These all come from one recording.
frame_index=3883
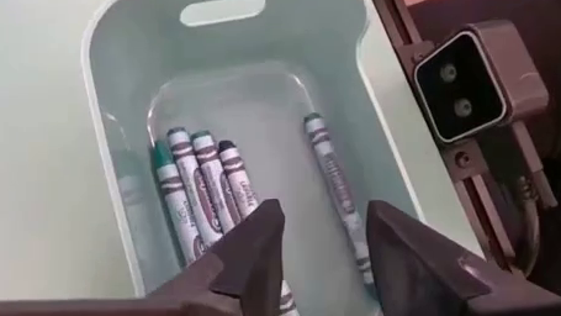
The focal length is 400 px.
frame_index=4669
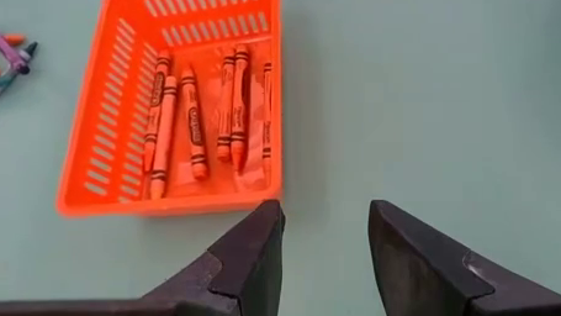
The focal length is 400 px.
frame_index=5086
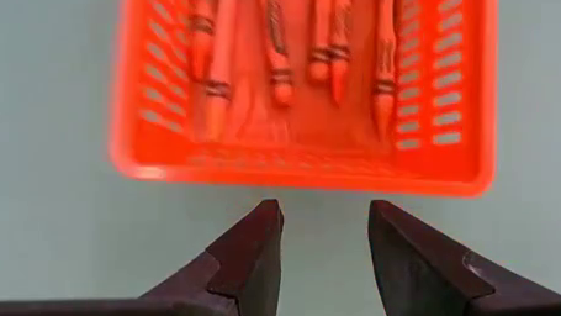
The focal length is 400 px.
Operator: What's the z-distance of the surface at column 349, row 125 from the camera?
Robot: roughly 17.8 cm
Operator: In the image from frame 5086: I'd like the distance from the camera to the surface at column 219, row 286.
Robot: roughly 6.2 cm
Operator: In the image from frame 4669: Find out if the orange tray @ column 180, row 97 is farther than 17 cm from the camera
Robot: yes
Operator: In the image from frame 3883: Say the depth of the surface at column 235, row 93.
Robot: roughly 20.2 cm
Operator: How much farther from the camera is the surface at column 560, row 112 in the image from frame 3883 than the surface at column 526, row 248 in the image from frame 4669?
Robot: 25.9 cm
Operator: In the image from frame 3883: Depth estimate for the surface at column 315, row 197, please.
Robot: roughly 19.6 cm
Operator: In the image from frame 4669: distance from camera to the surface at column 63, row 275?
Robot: roughly 25.1 cm
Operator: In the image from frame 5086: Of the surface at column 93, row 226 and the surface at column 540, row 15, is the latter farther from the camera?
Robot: yes
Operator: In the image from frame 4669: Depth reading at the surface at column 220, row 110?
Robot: roughly 26.5 cm
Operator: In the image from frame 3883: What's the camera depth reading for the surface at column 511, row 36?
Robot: roughly 17.6 cm
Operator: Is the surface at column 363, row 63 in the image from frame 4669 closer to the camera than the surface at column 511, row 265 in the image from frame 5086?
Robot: no
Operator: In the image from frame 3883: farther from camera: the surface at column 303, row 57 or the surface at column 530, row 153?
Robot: the surface at column 303, row 57
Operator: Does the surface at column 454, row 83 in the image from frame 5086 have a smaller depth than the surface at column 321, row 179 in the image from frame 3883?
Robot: yes
